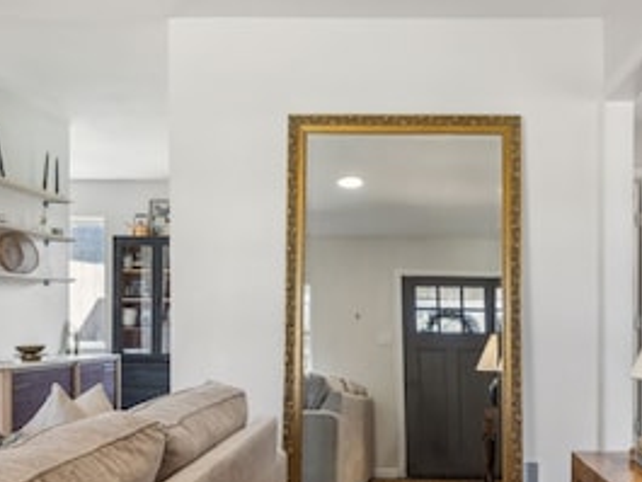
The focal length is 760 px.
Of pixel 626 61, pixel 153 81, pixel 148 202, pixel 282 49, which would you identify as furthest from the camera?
pixel 148 202

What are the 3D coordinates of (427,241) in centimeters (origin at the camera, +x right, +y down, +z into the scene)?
(51, 0, 354)

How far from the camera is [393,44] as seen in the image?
11.9 ft

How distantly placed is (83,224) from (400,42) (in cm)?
502

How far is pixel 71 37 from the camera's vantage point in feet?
13.3

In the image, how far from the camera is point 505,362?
133 inches

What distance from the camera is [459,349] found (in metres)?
3.49

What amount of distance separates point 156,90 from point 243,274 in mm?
1828

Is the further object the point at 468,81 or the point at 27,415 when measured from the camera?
the point at 27,415

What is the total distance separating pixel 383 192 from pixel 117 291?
4112 mm

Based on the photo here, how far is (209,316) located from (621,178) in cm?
201

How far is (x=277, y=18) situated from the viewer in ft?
12.1

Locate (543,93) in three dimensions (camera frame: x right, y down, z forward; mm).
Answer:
(1050, -685, 3522)

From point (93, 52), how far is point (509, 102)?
2.22m

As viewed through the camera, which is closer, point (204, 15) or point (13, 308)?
point (204, 15)

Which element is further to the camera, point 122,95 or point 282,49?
point 122,95

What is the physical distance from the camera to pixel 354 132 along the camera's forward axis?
3.58m

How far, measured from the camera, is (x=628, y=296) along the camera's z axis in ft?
11.1

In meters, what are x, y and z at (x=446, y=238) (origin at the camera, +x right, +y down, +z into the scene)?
(0.60, -0.01, 3.52)

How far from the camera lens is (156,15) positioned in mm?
3722

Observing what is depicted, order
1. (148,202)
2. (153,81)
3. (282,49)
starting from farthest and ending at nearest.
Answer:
1. (148,202)
2. (153,81)
3. (282,49)

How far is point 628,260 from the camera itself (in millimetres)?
3396

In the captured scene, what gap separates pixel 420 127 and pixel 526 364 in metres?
1.21
